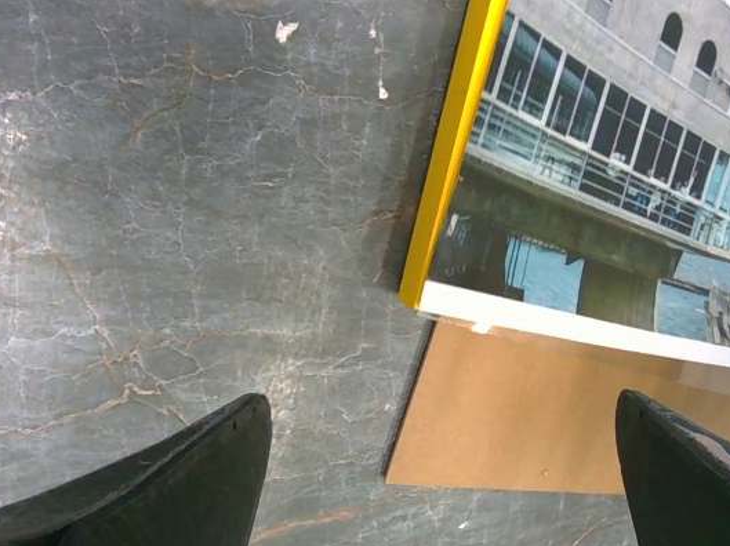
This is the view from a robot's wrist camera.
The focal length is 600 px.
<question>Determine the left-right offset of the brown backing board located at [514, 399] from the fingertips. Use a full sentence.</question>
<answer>The left/right displacement of the brown backing board located at [514, 399] relative to the tool tip is 4.2 centimeters to the right.</answer>
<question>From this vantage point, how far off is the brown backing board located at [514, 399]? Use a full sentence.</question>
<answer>Measured from the camera, the brown backing board located at [514, 399] is 36.1 centimeters away.</answer>
